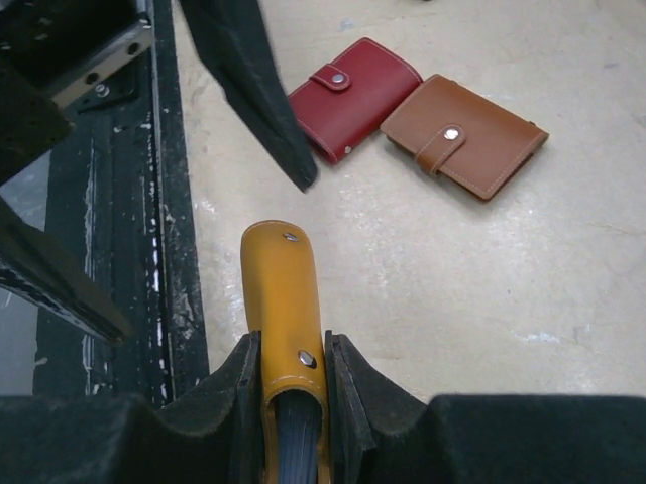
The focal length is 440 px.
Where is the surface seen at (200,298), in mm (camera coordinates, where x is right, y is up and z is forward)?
(-100, -46, 351)

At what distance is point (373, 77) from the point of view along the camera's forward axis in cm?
37.6

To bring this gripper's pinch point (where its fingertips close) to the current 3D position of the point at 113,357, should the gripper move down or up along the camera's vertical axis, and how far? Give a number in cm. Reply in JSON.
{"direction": "down", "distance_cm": 5.4}

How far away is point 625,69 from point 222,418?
427 millimetres

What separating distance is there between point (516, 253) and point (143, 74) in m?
0.404

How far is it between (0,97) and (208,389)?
0.119m

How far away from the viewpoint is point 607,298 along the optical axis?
299 millimetres

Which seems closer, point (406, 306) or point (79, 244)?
point (406, 306)

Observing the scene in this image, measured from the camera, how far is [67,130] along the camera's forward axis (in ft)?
0.535

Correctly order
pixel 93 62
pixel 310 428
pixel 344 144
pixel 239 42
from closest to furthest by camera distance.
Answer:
1. pixel 310 428
2. pixel 239 42
3. pixel 93 62
4. pixel 344 144

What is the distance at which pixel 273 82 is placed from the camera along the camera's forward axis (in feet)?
0.475

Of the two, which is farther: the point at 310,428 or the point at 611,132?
the point at 611,132

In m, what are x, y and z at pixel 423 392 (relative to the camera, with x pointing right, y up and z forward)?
(0.067, -0.101, 0.295)

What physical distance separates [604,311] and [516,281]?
0.056m

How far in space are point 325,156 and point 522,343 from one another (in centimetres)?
20.7

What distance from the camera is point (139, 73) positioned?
0.461 m

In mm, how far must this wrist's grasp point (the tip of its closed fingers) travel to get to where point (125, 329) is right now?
63

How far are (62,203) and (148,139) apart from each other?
0.102 meters

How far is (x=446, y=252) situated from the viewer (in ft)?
1.083

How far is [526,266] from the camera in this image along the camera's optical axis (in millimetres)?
316

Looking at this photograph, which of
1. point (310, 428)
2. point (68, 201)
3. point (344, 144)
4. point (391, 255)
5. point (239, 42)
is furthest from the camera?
point (68, 201)

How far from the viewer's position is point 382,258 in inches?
13.26

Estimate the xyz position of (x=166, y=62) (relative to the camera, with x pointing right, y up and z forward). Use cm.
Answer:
(-16.9, 19.4, 46.4)

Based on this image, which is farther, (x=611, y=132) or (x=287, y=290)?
(x=611, y=132)

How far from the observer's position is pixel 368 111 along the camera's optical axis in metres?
0.369

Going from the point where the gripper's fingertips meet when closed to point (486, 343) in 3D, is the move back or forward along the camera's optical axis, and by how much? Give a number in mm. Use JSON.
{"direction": "forward", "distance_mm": 155}

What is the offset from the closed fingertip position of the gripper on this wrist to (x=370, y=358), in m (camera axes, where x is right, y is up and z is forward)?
(0.042, -0.045, 0.164)
